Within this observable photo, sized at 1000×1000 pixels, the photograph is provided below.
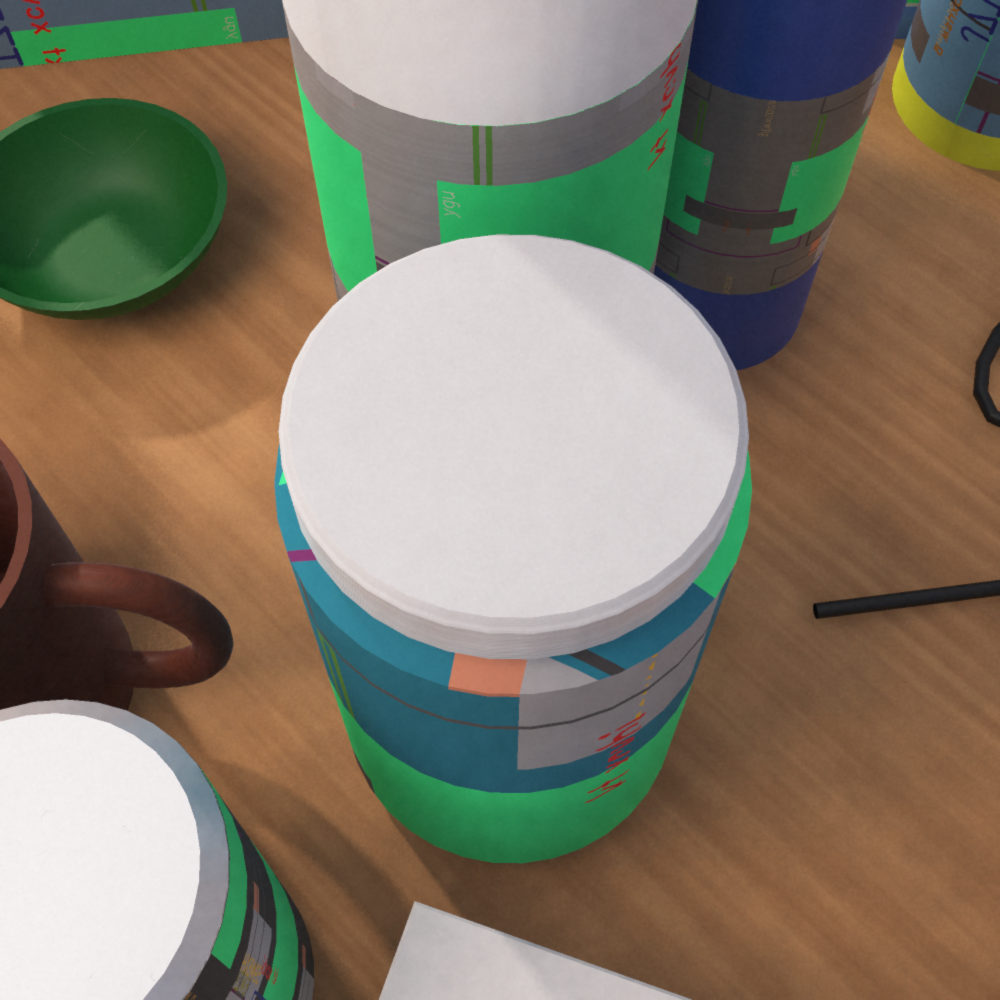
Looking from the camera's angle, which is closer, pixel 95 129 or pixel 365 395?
pixel 365 395

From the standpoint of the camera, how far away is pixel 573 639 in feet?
0.694

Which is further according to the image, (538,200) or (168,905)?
(538,200)

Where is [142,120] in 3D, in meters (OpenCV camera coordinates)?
(-0.119, -0.127, 0.431)

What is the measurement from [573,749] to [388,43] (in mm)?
139

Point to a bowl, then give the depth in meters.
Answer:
(104,207), 0.438 meters

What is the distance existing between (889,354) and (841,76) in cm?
12.8

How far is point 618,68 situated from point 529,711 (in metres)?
0.124

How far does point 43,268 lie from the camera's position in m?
0.426

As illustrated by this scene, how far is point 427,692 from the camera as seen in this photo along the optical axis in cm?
22.8

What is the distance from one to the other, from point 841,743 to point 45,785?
0.215m

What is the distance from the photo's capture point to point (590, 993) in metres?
0.271

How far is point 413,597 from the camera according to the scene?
20.8 centimetres

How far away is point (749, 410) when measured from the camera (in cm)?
40.3

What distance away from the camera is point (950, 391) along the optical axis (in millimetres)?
407

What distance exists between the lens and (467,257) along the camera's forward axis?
24.1 centimetres

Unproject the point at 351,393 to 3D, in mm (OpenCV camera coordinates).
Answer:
(-26, -19, 226)

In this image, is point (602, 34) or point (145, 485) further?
point (145, 485)
